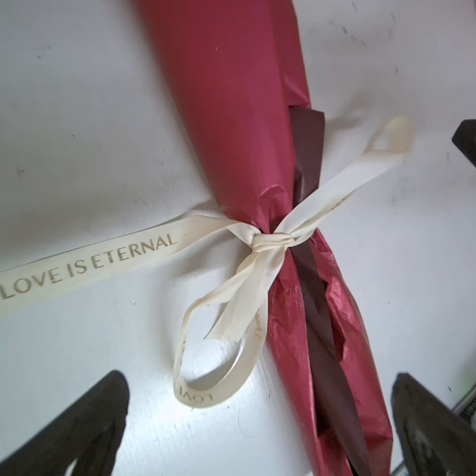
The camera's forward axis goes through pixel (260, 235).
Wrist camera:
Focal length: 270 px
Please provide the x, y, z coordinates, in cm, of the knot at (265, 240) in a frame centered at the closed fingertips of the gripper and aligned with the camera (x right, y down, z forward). 0.5, -4.9, 11.6
